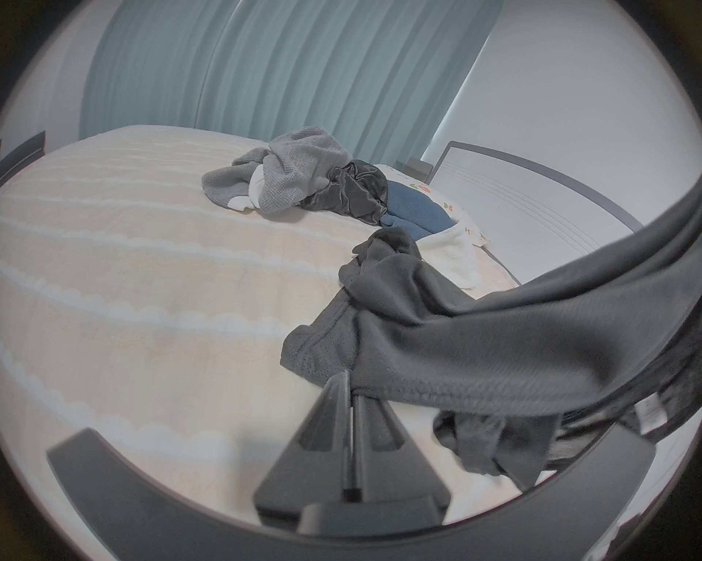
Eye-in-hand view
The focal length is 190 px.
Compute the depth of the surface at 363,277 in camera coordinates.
15.1 cm
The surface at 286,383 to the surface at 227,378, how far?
3.6 cm
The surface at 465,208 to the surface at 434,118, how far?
94.6 cm
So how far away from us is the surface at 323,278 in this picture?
19.0 cm
